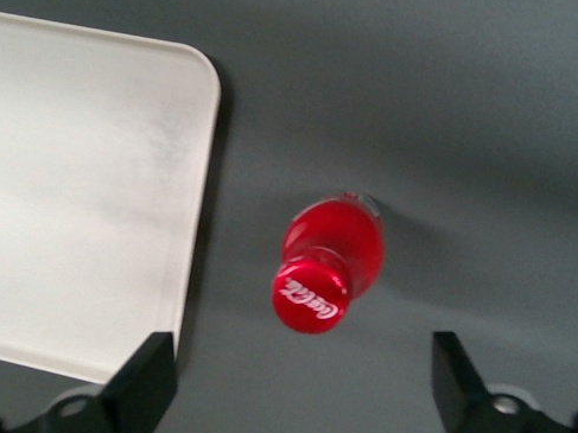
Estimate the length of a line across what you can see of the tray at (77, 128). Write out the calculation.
Actual size ≈ 27.2 cm
Edges: (28, 365), (84, 28)
Size in the image = √((84 - 28)² + (365 - 28)²) = 342 px
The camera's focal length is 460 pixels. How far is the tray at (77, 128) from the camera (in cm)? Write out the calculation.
Distance from the camera = focal length × actual size / size in the image = 460 × 27.2 / 342 = 36.6 cm
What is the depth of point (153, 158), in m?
0.352
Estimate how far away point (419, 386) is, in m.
0.343
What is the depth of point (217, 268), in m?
0.352
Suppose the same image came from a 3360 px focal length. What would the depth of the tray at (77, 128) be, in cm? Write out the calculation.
Distance from the camera = focal length × actual size / size in the image = 3360 × 27.2 / 342 = 267.2 cm
